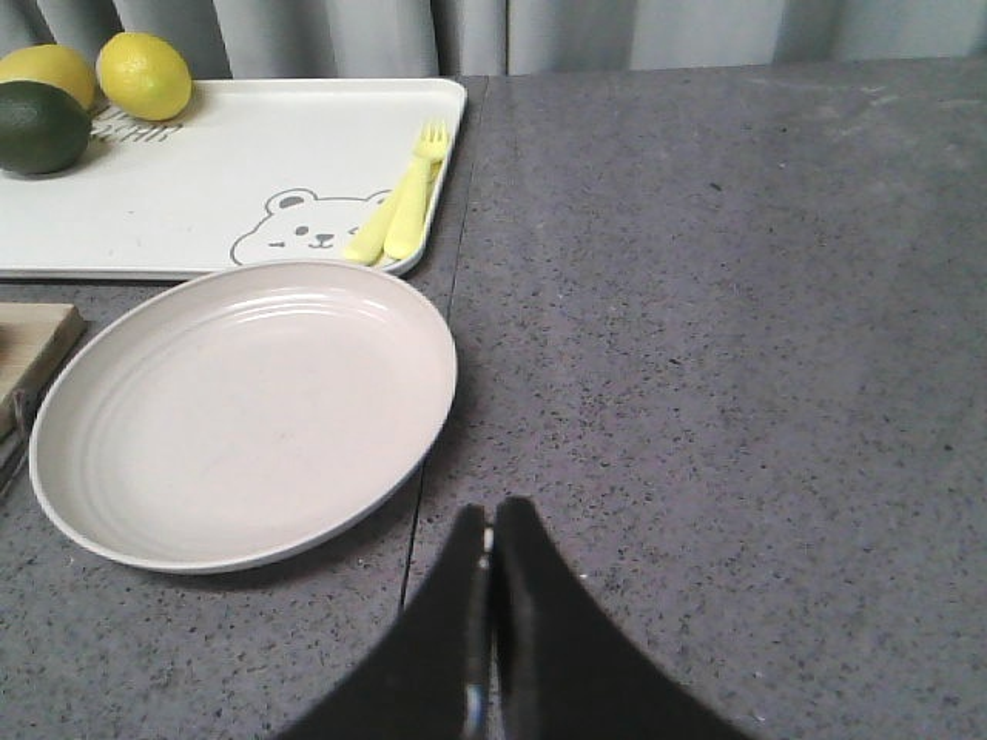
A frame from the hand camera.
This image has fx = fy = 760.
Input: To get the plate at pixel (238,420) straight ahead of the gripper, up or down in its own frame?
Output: down
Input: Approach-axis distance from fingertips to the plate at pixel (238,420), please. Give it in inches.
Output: 9.8
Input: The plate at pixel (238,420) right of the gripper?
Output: No.
